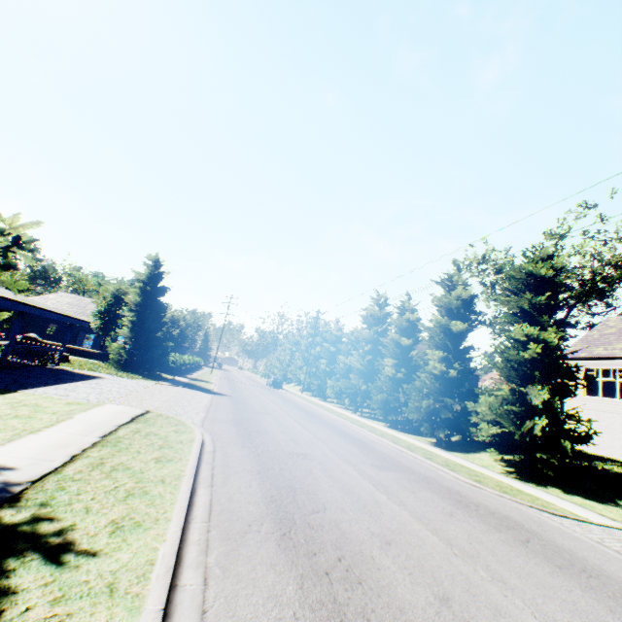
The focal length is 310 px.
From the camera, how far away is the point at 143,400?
12.9 metres

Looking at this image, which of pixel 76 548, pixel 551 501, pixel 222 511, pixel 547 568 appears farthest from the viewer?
pixel 551 501

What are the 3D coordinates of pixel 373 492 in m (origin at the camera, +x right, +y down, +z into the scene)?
(1.50, 4.32, 7.42)

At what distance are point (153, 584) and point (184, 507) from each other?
1664 millimetres

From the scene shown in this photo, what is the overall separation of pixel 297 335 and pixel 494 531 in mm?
57056

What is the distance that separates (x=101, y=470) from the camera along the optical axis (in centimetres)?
525

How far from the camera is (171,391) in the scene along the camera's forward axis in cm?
1767

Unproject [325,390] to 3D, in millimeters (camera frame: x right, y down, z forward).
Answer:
(1796, 10092, 39625)

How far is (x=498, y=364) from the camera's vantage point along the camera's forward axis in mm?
14492

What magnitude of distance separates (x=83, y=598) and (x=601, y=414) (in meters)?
26.7

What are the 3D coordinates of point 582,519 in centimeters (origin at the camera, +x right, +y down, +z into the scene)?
(747, 573, 855)

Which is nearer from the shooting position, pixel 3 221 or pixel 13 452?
pixel 13 452

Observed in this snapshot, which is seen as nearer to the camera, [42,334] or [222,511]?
[222,511]

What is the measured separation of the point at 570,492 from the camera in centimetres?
1183

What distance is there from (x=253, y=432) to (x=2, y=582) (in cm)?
883

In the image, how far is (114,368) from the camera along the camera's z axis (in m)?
23.6

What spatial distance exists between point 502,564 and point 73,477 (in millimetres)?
7014

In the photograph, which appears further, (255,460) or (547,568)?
(255,460)

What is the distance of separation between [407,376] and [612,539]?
1668cm

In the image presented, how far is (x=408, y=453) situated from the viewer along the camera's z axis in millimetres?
13766

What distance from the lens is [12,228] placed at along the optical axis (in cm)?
553

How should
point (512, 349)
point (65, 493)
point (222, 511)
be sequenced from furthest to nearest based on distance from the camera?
point (512, 349), point (222, 511), point (65, 493)

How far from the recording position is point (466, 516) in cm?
704
